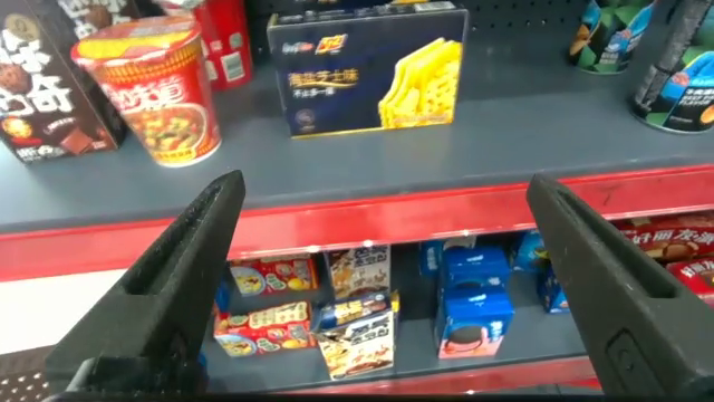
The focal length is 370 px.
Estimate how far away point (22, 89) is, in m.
0.304
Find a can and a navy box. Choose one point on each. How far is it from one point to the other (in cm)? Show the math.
Can: pixel (140, 56), depth ≈ 25.5 cm
Navy box: pixel (368, 60), depth ≈ 30.1 cm
Difference in the image plane ≈ 16.4 cm
Depth difference = 30.1 - 25.5 = 4.6 cm
Total distance = sqrt(difference in the image plane^2 + depth difference^2) = sqrt(16.4^2 + 4.6^2) = 17.0 cm
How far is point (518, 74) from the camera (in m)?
0.420
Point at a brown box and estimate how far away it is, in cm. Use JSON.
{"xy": [60, 121], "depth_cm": 32.6}
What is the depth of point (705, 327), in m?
0.071
